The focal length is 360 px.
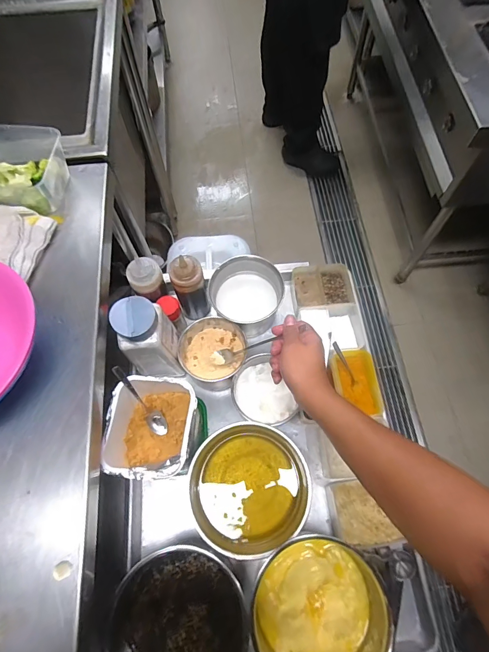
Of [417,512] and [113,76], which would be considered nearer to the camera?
[417,512]

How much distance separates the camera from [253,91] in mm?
2075

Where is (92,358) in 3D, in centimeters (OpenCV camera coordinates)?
(-20.0, 4.3, 47.5)

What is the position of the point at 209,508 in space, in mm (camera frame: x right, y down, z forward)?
(-53, 277, 548)

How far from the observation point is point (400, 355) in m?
1.380

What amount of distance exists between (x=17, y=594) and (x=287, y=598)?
34.6cm

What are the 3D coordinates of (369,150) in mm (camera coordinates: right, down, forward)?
(578, -810, 1666)

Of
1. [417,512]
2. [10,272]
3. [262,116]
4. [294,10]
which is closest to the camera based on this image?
[417,512]

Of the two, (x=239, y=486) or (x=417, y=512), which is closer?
(x=417, y=512)

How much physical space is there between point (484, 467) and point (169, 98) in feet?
7.450

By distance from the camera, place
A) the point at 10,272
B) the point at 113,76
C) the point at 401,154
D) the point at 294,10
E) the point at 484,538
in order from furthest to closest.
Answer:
the point at 401,154 > the point at 294,10 > the point at 113,76 > the point at 10,272 > the point at 484,538

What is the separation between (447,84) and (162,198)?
0.977 meters

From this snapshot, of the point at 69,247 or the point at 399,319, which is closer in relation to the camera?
the point at 69,247

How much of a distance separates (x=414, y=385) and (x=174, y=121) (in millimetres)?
1736

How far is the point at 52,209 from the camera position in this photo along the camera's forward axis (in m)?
0.572

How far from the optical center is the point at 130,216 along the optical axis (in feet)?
2.676

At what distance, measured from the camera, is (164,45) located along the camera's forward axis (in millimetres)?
2101

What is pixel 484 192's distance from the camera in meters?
1.121

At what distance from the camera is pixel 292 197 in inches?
67.89

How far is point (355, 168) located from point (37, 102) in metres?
1.310

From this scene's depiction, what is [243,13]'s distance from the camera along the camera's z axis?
83.12 inches

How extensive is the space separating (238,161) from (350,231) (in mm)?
701

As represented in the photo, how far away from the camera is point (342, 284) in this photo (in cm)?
74.4
